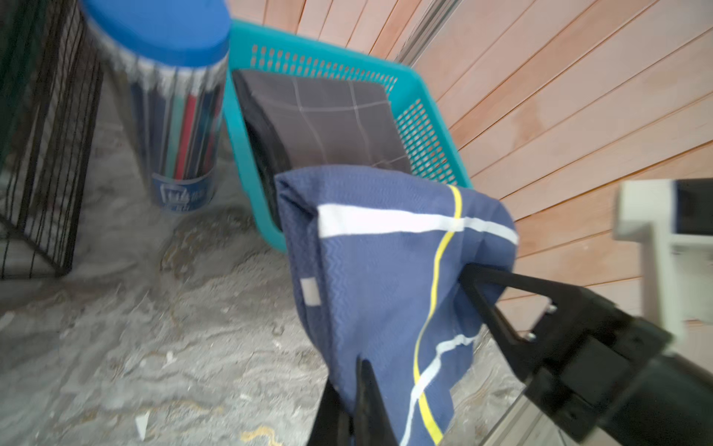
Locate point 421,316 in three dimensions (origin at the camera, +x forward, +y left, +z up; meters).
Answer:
(0.138, -0.039, -0.047)

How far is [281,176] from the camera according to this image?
76 mm

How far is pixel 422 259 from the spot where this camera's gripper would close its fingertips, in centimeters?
6.3

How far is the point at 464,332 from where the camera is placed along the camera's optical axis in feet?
0.695

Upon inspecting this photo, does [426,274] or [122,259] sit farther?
[122,259]

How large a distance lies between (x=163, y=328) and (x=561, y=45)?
2.178 ft

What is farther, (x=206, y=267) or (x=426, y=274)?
(x=206, y=267)

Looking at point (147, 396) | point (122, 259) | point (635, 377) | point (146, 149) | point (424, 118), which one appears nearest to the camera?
point (635, 377)

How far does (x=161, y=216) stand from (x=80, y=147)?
9.7 cm

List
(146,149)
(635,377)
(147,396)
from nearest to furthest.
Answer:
(635,377)
(146,149)
(147,396)

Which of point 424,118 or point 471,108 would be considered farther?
point 471,108

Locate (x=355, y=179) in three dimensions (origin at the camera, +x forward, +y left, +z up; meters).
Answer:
(0.088, -0.001, 0.015)

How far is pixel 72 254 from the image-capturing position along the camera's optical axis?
227 millimetres

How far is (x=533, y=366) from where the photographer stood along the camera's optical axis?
156 mm

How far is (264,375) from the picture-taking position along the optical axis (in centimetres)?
27.0

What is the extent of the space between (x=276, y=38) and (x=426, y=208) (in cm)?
30.3

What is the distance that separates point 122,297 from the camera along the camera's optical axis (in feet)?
0.775

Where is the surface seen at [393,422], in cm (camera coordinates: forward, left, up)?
(12.0, -2.1, -8.9)

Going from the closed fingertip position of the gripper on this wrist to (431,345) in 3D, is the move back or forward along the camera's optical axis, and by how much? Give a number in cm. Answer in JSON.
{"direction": "forward", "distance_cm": 8.1}

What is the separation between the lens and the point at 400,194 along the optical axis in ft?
0.358

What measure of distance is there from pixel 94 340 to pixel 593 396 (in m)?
0.362

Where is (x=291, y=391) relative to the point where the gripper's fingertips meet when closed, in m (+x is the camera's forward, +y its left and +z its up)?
(0.182, 0.066, -0.122)

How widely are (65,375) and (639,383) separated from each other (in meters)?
0.384

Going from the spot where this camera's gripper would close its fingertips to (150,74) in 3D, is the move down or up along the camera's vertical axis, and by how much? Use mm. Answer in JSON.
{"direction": "up", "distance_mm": 127}

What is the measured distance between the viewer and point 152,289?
9.79 inches

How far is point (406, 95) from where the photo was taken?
45.1cm

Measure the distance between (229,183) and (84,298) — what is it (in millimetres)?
170
